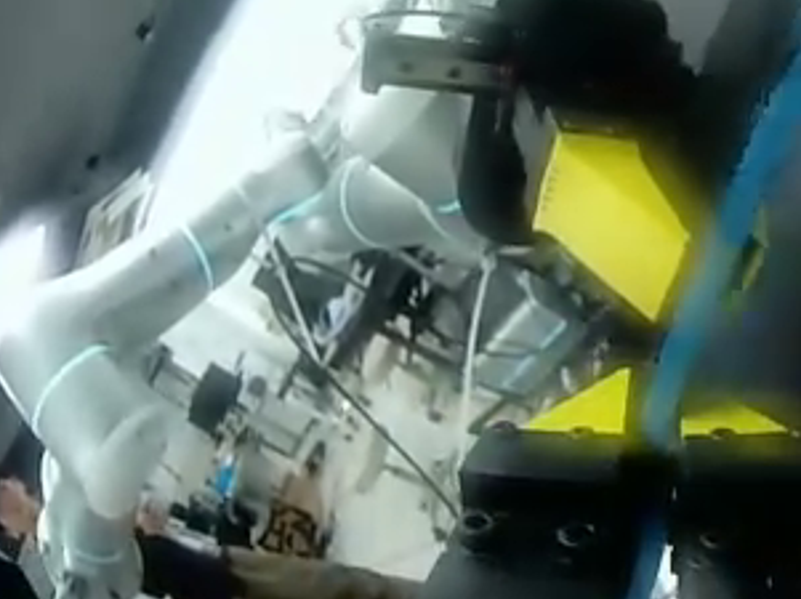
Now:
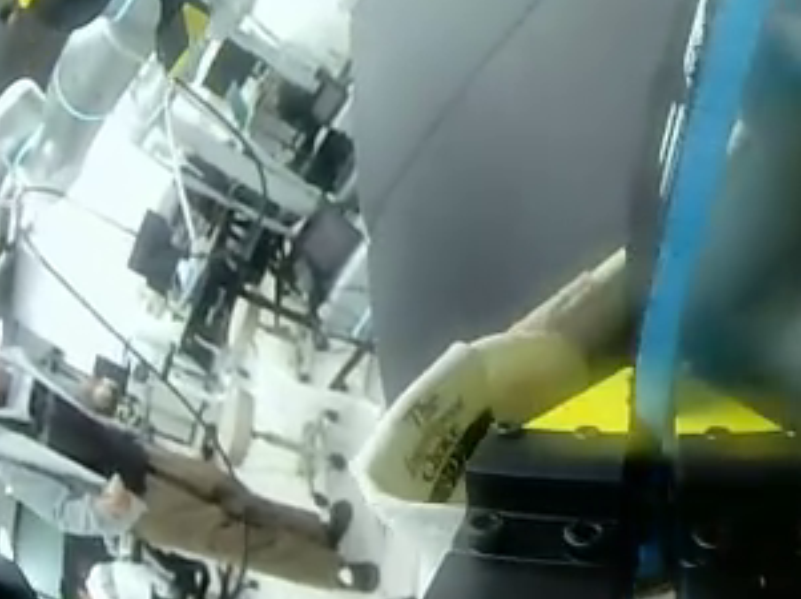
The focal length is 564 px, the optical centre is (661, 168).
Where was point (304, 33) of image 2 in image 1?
hidden
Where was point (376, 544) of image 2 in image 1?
hidden
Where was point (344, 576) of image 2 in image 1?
out of view
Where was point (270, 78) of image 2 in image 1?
hidden
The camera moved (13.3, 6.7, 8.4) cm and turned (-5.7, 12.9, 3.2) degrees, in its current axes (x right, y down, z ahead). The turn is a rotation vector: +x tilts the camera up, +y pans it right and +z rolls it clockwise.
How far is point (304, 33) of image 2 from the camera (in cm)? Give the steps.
Match in image 1: hidden, so can't triangulate
Depth ~ 344.2 cm
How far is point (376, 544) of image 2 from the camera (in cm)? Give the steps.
Match in image 1: hidden, so can't triangulate
Depth ~ 139.8 cm
